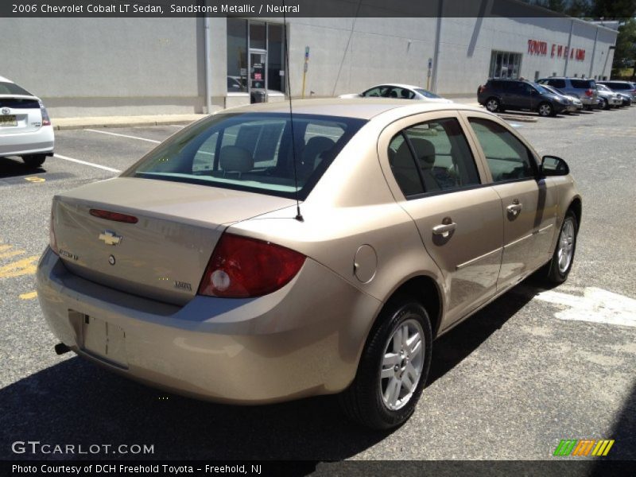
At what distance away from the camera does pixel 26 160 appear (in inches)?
396

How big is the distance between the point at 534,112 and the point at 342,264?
104 feet

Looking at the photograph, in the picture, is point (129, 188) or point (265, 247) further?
point (129, 188)

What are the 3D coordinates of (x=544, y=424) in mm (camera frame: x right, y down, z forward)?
(1173, 967, 3045)

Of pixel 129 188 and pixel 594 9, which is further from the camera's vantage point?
pixel 594 9

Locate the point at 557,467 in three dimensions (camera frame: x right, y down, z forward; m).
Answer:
(1.11, 1.06, 2.72)

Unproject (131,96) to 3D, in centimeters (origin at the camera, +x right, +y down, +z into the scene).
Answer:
(-605, -461, 1906)

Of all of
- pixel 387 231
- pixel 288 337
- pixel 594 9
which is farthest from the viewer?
pixel 594 9

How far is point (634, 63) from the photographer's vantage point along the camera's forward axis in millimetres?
69438

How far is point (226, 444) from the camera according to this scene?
2785 millimetres

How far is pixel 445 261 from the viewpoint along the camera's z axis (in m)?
3.13

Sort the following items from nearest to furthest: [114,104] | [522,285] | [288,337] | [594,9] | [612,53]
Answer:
1. [288,337]
2. [522,285]
3. [114,104]
4. [612,53]
5. [594,9]

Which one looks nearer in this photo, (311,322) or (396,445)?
(311,322)

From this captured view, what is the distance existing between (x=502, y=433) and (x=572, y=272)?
3.13 metres

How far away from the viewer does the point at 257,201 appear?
8.60 feet

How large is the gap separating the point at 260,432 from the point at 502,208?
201cm

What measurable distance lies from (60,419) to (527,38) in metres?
47.0

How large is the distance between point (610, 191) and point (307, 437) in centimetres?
907

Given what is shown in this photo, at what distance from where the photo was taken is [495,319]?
4.41 metres

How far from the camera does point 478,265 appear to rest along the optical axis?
349 centimetres

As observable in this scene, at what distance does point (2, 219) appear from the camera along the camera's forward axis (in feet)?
21.9

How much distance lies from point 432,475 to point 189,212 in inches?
62.5

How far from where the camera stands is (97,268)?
2.70m
